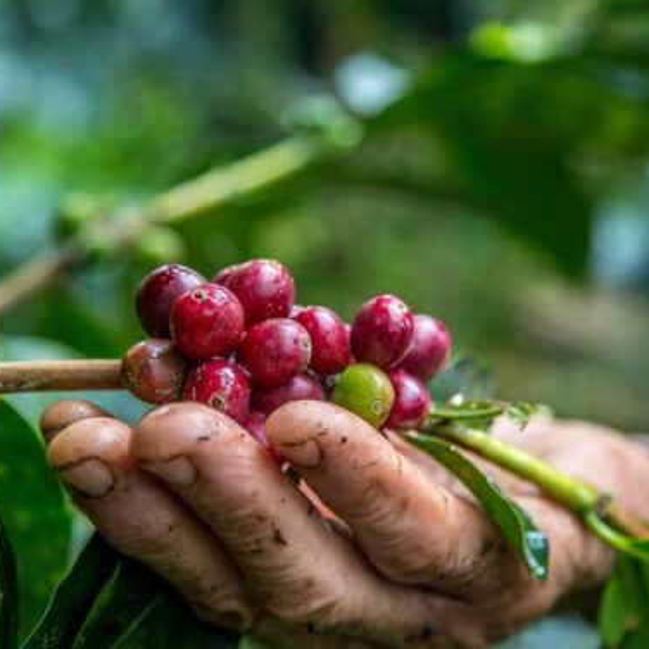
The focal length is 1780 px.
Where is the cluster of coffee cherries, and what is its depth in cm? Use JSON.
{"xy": [278, 349], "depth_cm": 35.9}
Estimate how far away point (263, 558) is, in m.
0.365
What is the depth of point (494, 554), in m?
0.406
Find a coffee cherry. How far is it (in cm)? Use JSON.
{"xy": [261, 289], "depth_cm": 36.9}
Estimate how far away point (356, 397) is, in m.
0.367
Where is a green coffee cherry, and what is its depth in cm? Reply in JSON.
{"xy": [365, 392], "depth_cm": 36.6}
